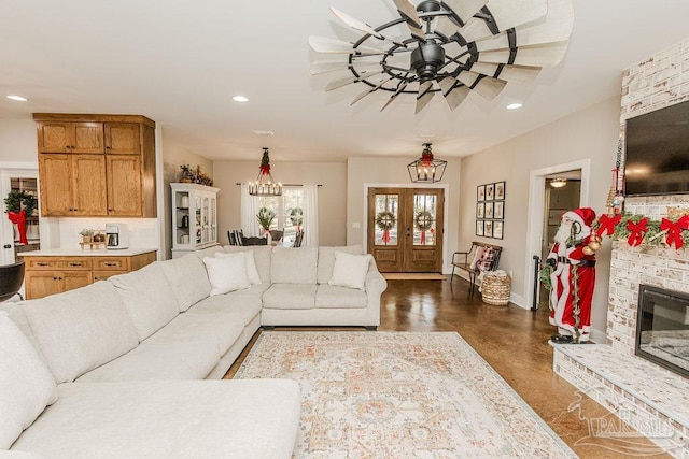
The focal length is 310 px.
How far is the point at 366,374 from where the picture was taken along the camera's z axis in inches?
105

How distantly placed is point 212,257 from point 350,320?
1.80 metres

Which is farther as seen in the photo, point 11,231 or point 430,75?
point 11,231

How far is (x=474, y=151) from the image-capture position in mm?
6078

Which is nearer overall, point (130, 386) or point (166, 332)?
point (130, 386)

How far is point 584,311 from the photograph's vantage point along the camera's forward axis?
9.86 ft

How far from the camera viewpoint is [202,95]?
331cm

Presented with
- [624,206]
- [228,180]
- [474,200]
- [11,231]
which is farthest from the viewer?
[228,180]

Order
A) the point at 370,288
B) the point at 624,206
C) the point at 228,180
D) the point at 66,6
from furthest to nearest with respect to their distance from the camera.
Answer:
1. the point at 228,180
2. the point at 370,288
3. the point at 624,206
4. the point at 66,6

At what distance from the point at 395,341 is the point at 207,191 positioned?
4.48 meters

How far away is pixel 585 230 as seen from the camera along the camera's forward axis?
2992mm

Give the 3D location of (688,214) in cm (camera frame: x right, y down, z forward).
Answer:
(235, -10, 214)

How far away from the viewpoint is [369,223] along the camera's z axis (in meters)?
7.00

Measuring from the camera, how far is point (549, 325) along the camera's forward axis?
12.9ft

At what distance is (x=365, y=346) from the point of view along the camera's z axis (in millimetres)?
3217

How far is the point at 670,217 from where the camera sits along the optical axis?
2.27 metres

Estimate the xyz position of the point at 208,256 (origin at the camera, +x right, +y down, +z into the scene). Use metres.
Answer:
(-1.63, 0.32, 3.75)

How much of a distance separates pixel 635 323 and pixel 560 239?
36.7 inches

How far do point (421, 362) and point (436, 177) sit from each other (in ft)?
16.2

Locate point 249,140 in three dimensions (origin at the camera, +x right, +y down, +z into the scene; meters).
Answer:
(-1.62, -1.52, 5.33)

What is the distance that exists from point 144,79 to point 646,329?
15.7ft

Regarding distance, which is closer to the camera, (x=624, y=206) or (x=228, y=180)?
(x=624, y=206)

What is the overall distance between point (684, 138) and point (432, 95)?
6.12 feet
